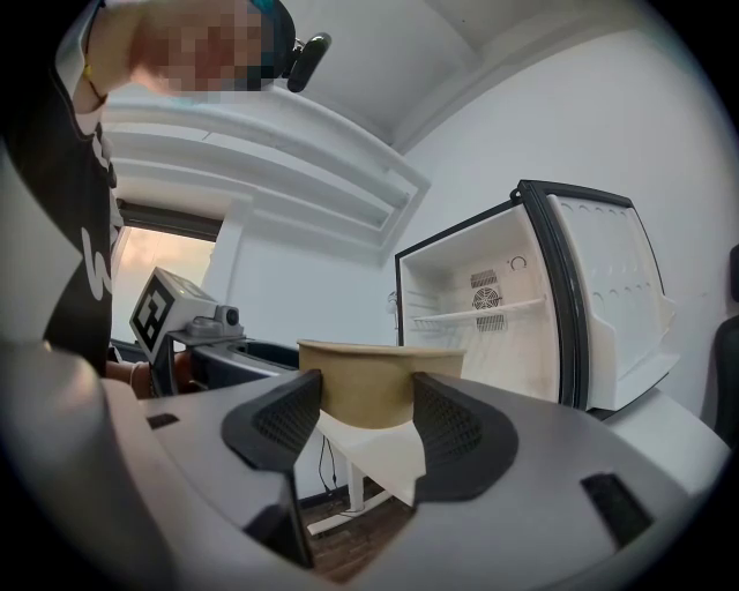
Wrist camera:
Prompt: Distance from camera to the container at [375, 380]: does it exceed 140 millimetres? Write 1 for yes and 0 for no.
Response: 0

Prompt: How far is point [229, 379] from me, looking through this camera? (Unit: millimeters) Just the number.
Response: 89

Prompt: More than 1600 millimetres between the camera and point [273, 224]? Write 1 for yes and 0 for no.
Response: 0

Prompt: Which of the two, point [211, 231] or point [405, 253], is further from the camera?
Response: point [211, 231]

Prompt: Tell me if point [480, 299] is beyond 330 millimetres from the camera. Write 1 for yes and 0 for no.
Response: 1

